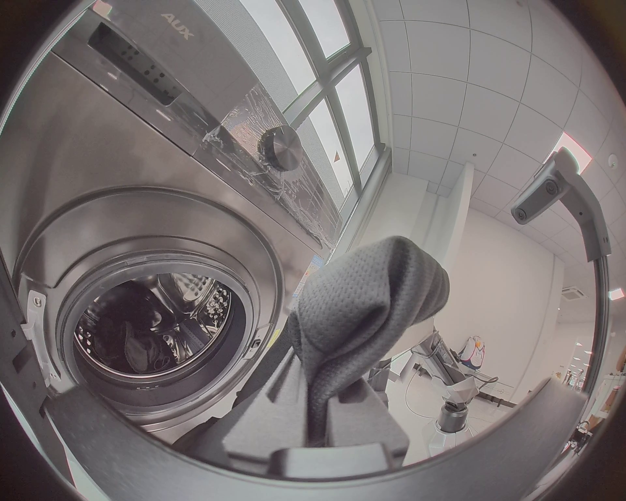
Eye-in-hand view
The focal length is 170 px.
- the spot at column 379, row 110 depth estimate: 1.8 m.
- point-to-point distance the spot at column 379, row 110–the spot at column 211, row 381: 2.9 m.
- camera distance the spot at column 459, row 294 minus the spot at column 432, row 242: -0.5 m.
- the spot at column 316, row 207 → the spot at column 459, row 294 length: 2.7 m.
